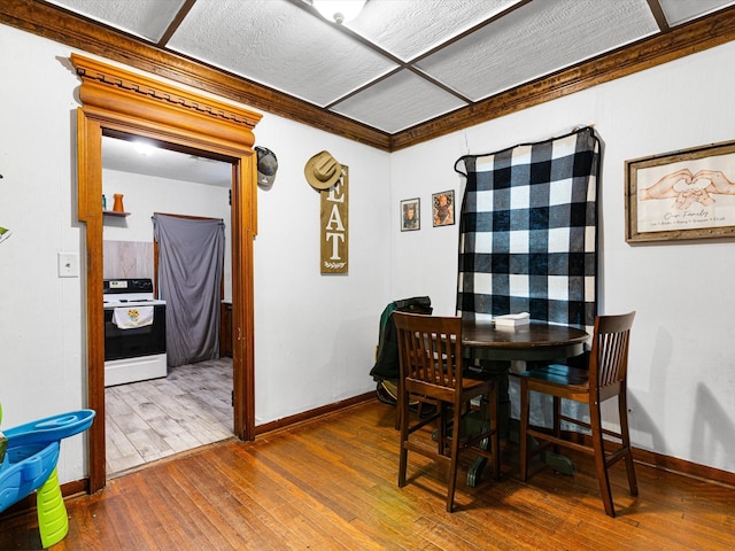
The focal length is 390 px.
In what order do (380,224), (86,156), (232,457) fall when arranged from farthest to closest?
(380,224) > (232,457) > (86,156)

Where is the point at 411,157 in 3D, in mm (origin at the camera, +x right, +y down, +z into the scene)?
(424, -1129, 3719)

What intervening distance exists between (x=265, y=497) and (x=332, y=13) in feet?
8.16

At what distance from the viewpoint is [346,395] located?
11.5ft

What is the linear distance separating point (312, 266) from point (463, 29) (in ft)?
6.42

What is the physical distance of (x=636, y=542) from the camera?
1.70 meters

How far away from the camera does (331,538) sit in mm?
1748

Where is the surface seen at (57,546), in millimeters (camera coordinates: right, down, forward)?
(-1355, 1189, 1698)

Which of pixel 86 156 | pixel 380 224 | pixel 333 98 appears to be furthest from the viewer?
pixel 380 224

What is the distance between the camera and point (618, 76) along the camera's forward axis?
2467 millimetres

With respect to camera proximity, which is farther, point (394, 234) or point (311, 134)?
point (394, 234)

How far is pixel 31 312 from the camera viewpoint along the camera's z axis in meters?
1.99

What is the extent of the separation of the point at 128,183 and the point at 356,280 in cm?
347

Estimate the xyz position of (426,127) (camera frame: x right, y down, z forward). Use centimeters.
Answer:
(54, -134, 351)

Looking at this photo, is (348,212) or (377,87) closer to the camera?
(377,87)

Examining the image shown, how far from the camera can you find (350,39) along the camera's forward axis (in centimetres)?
221

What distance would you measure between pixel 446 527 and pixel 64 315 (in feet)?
7.32

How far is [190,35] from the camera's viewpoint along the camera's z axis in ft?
7.17

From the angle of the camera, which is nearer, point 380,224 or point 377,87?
point 377,87

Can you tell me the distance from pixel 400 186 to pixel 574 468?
269 centimetres

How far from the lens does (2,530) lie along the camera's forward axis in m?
1.82

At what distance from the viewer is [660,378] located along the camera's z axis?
92.0 inches

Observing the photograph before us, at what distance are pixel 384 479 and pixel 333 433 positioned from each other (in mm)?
762
